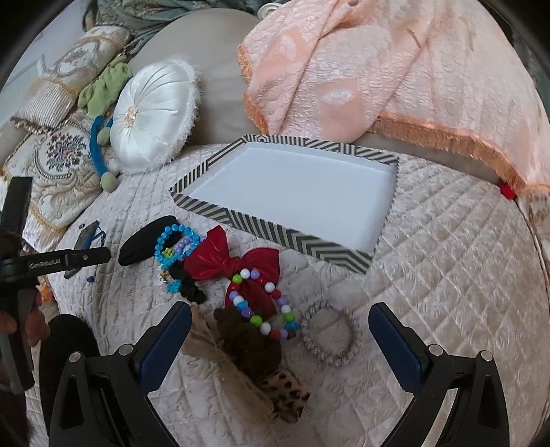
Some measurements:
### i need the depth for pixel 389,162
0.304 meters

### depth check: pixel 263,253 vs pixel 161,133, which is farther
pixel 161,133

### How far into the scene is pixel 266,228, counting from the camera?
0.238 meters

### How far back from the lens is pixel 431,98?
0.249 meters

